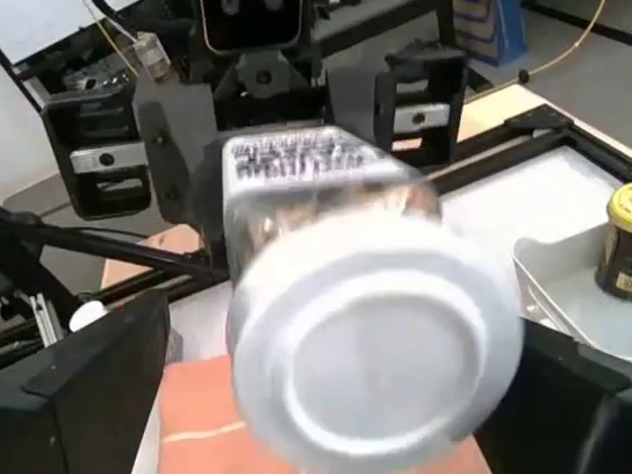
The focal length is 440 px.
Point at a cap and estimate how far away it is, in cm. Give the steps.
Location: (377, 326)
Endpoints: (229, 340), (521, 340)
Apparent size = 521 − 229 = 292 px
Real size ≈ 4.6 cm
Depth = focal length × real size ÷ apparent size = 440 × 4.6 ÷ 292 = 6.9 cm
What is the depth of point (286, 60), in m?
0.187
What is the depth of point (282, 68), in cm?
18.6
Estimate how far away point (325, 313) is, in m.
0.061
